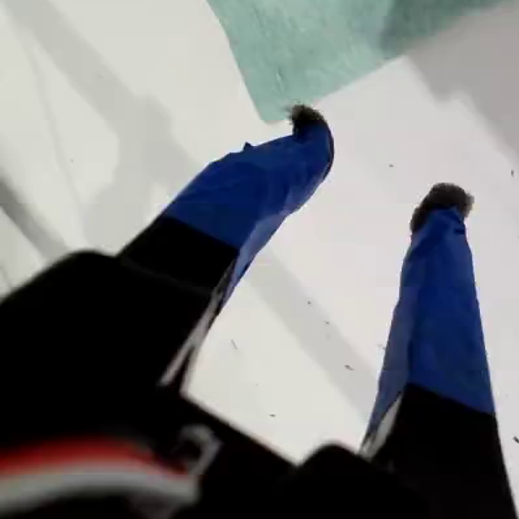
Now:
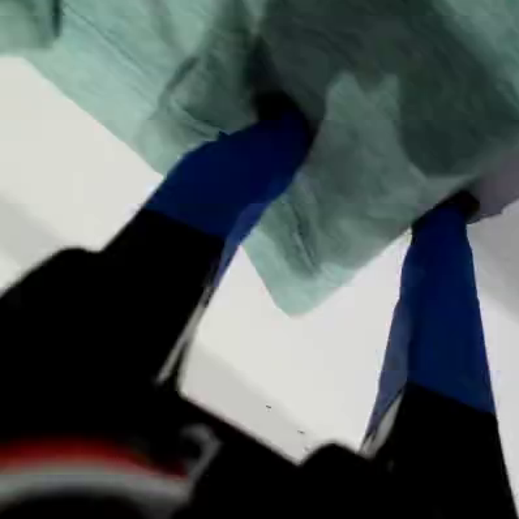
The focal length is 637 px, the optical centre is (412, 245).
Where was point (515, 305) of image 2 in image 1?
[509, 223]
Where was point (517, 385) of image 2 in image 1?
[503, 283]
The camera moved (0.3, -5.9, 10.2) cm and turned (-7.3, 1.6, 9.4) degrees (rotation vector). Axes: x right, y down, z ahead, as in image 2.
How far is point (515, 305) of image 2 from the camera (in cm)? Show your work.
Same point in image 1: (509, 223)
Lens distortion: small
Corrected for the turn = (509, 223) rotated by (7.3, -1.6, -9.4) degrees = (481, 127)
Disparity in y = 127 − 305 = -178 px
Pixels from centre = 127 − 245 = -118 px
Depth = (focal length × move down − pixels from centre × move ahead) / disparity = (637 × (-5.9) − (-118) × 10.2) / (-178) = (-3758.3 − (-1203.6)) / (-178) = -2554.7 / (-178) = 14.4 cm
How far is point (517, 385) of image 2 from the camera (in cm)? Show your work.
Same point in image 1: (503, 283)
Lens distortion: small
Corrected for the turn = (503, 283) rotated by (7.3, -1.6, -9.4) degrees = (483, 188)
Disparity in y = 188 − 385 = -197 px
Pixels from centre = 188 − 245 = -57 px
Depth = (focal length × move down − pixels from centre × move ahead) / disparity = (637 × (-5.9) − (-57) × 10.2) / (-197) = (-3758.3 − (-581.4)) / (-197) = -3176.9 / (-197) = 16.1 cm
